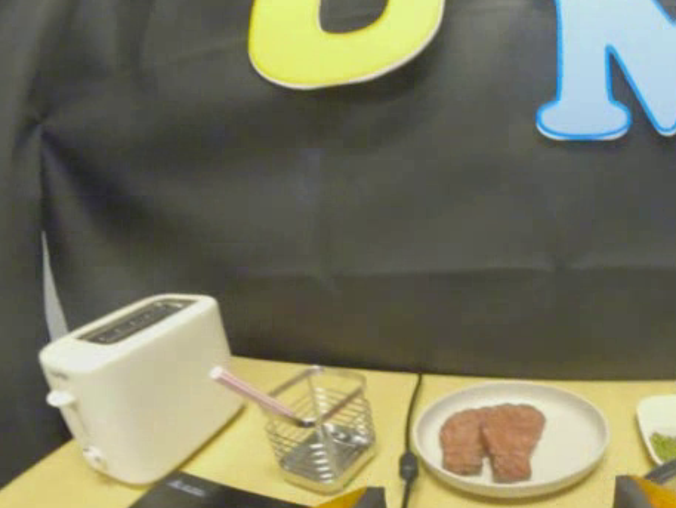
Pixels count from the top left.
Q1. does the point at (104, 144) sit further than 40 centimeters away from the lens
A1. Yes

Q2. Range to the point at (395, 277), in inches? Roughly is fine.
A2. Roughly 25 inches

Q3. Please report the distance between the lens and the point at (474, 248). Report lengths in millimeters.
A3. Roughly 594 millimeters

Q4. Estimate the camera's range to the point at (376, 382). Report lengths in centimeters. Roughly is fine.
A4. Roughly 66 centimeters

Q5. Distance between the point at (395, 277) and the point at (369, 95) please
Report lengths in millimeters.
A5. Roughly 288 millimeters

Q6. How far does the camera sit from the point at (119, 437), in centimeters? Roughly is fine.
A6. Roughly 44 centimeters

